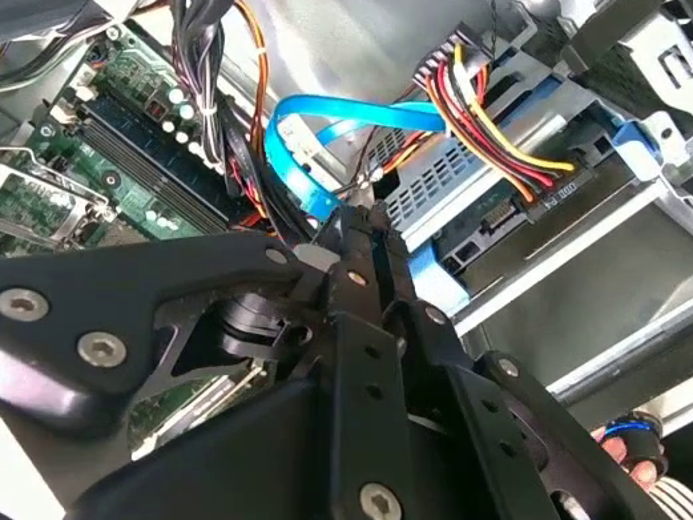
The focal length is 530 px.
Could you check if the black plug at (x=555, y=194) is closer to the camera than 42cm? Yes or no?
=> yes
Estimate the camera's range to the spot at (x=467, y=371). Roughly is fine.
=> approximately 10cm
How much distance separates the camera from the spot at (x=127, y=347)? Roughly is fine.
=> approximately 7cm
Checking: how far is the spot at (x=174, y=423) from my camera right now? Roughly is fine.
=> approximately 33cm
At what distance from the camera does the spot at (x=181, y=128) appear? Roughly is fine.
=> approximately 30cm
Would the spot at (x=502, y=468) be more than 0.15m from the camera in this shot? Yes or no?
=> no
